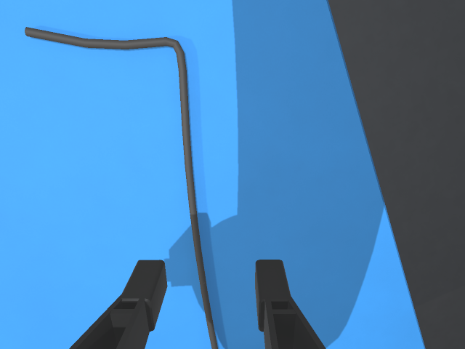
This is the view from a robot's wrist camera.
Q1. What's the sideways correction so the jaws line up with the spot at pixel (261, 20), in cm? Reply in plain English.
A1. To line the gripper up with the spot at pixel (261, 20), it needs to move 2.3 cm to the right.

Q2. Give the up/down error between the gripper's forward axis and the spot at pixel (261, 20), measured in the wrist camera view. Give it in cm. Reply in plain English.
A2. In the gripper frame, the vertical correction needed to align with the spot at pixel (261, 20) is 9.5 cm up.

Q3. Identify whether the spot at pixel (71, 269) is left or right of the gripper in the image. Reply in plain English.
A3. Relative to the end effector, the spot at pixel (71, 269) falls on the left.

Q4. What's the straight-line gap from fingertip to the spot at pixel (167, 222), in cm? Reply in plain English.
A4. The spot at pixel (167, 222) is located 8.5 cm from the end effector's fingertips.

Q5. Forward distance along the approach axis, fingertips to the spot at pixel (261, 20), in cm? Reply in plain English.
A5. Ignoring sideways offset, the spot at pixel (261, 20) is ahead of the fingertips along the gripper's axis by 9.4 cm.

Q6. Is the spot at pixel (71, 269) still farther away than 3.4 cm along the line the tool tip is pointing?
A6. yep

